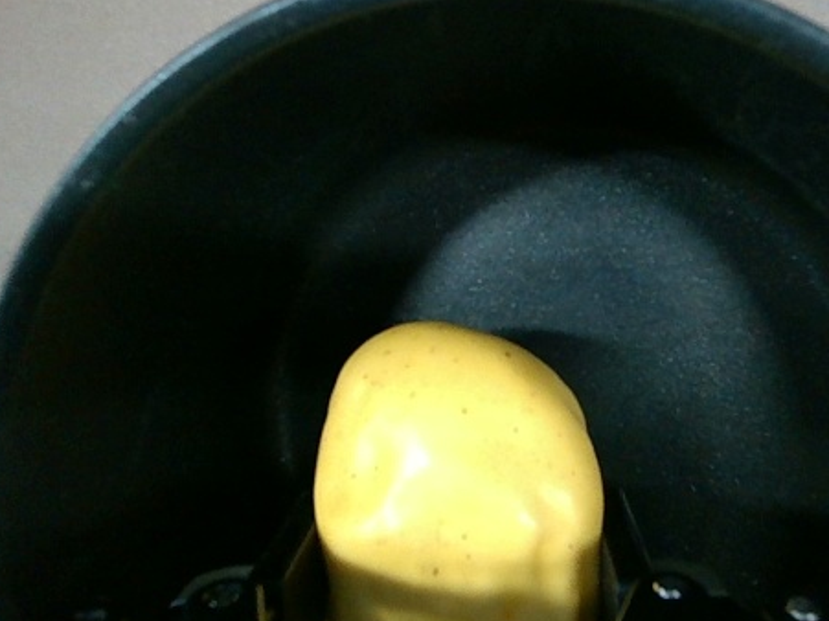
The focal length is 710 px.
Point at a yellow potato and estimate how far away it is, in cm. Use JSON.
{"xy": [458, 489], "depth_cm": 12.6}
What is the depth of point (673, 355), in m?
0.171
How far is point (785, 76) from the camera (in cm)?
9.1
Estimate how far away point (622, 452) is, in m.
0.173
